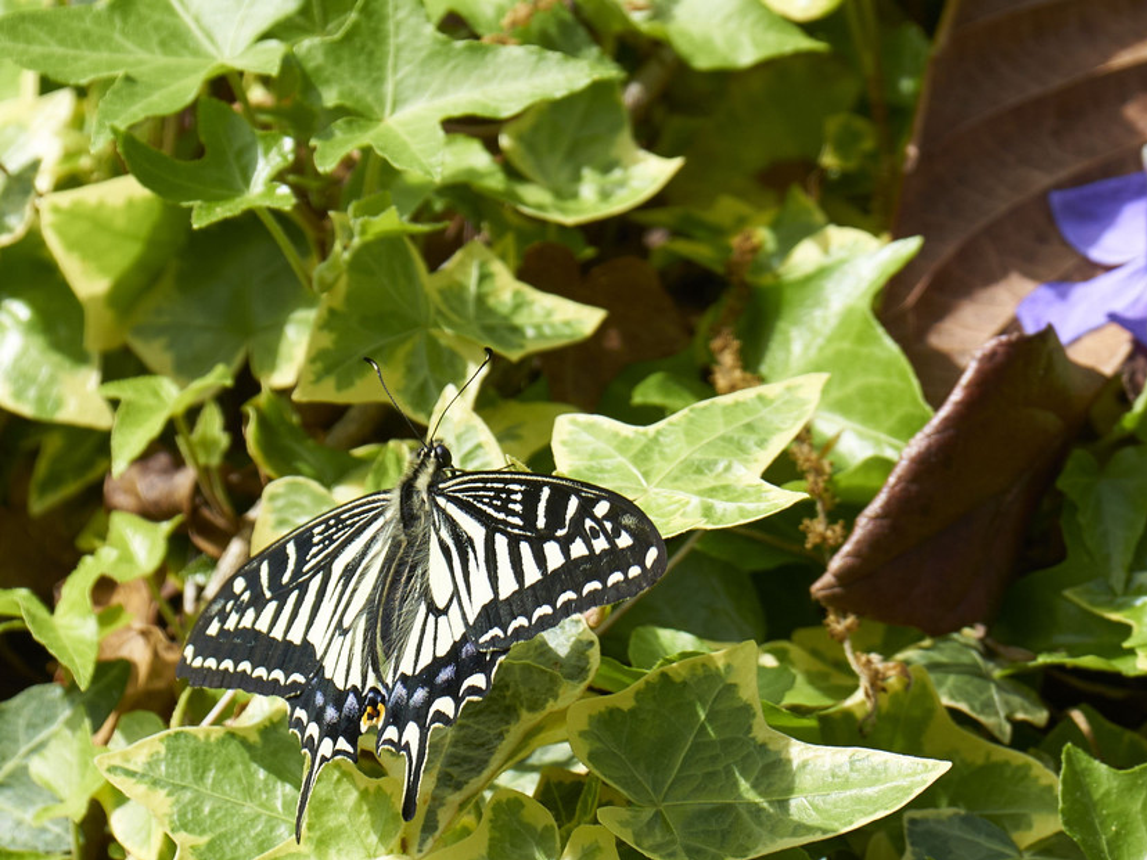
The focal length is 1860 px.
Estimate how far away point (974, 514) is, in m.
0.287
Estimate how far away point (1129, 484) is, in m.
0.291
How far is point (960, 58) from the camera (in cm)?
33.4
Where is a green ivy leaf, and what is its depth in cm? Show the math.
Pixel: (726, 769)
Edges: (571, 737), (909, 799)
Size in the image = √((909 − 571)² + (799 − 737)²) = 344 px
Actual size ≈ 4.6 cm
Distance = focal length × actual size ÷ size in the image = 1860 × 4.6 ÷ 344 = 24.9 cm
